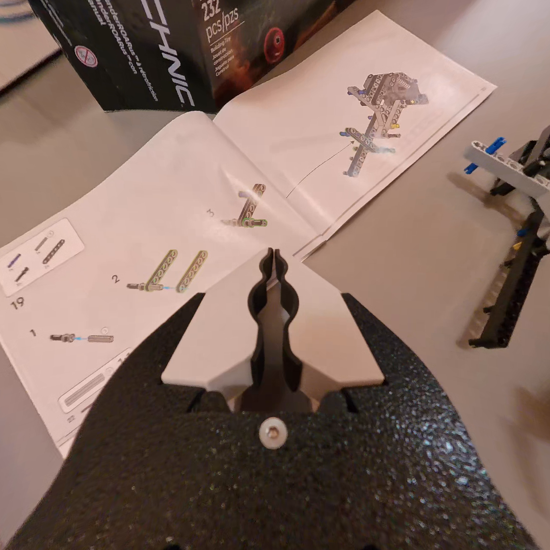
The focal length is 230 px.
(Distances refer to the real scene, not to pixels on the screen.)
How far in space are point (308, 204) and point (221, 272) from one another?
0.247ft

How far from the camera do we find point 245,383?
2.84 inches

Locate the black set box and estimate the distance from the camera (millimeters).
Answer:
(143, 50), 143 millimeters

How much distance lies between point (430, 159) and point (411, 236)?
67 millimetres

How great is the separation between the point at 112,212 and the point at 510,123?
0.309m

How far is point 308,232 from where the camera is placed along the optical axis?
6.25 inches

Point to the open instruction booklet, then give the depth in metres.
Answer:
[184, 190], 0.159 metres

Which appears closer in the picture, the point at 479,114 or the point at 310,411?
the point at 310,411

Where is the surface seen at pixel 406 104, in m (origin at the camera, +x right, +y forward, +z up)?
(0.105, 0.185, 0.136)

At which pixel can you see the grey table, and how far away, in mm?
[402,297], 149 mm

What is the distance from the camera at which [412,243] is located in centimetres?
15.8

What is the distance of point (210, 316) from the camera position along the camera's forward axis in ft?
0.280

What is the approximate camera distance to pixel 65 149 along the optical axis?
173 millimetres

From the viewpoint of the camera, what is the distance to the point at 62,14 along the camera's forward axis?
12.8cm

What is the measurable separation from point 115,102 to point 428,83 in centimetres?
25.0

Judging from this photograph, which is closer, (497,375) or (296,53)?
(497,375)

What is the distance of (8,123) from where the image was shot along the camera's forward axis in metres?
0.178

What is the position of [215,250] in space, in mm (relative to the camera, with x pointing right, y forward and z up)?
(-38, 148, 15)

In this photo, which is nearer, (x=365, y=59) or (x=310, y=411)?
(x=310, y=411)

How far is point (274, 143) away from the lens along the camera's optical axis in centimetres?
17.3
